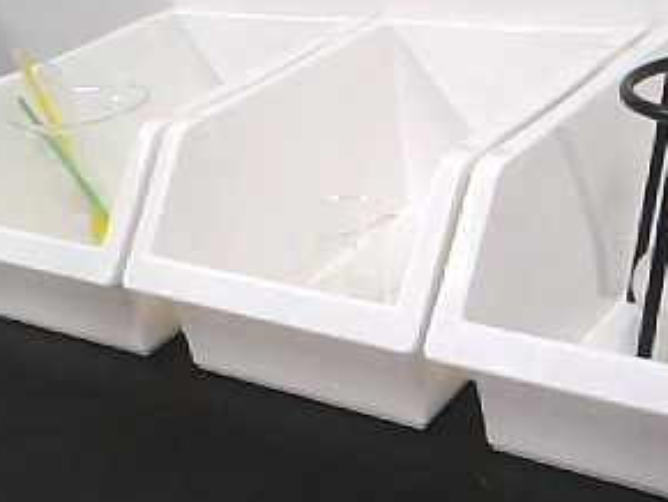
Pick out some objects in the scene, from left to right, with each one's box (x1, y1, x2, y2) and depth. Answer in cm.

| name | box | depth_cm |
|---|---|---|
| clear glass beaker | [9, 62, 150, 244] | 64.6 |
| white plastic bin | [127, 21, 640, 426] | 58.9 |
| clear glass beaker | [290, 191, 401, 304] | 62.2 |

